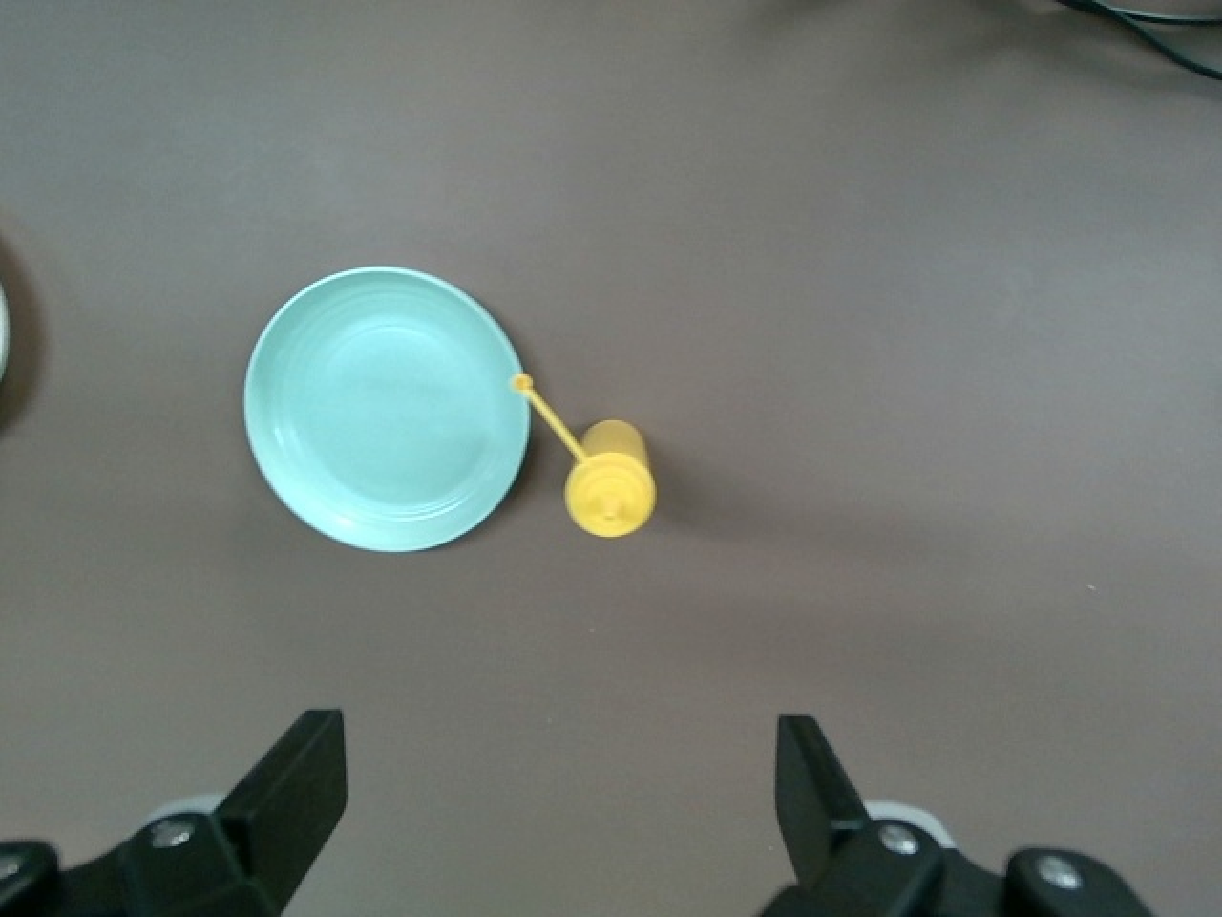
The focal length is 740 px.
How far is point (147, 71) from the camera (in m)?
0.50
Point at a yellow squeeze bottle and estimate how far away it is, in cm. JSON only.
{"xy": [608, 488], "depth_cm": 39.3}
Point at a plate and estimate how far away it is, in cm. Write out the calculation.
Location: (388, 425)
Edge pixels: (386, 268), (386, 551)
Size in pixels = 551 - 268 = 283 px
Actual size ≈ 19.9 cm
Distance from the camera = focal length × actual size / size in pixels = 740 × 19.9 / 283 = 52.0 cm
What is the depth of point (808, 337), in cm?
52.3
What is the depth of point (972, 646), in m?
0.56
